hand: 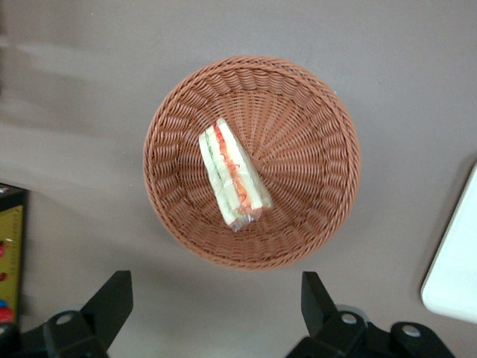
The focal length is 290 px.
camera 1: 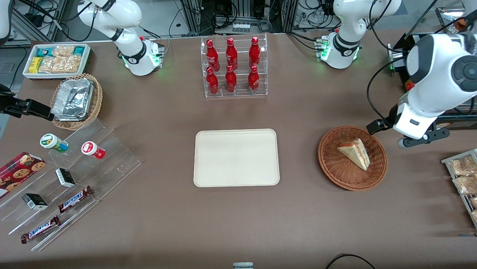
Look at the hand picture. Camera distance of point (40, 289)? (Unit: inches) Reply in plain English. Point (40, 289) appears at a camera distance of 20.5 inches.
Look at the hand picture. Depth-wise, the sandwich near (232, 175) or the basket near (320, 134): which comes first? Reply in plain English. Of the two, the sandwich near (232, 175) and the basket near (320, 134), the one nearest the camera is the sandwich.
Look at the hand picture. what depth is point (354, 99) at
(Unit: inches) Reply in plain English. The scene depth at point (354, 99) is 16.2 inches.
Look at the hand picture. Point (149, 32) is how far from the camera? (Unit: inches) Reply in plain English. The distance from the camera to point (149, 32) comes out to 16.2 inches.
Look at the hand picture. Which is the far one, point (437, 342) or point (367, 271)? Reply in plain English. Of point (437, 342) and point (367, 271), the more remote from the camera is point (367, 271).
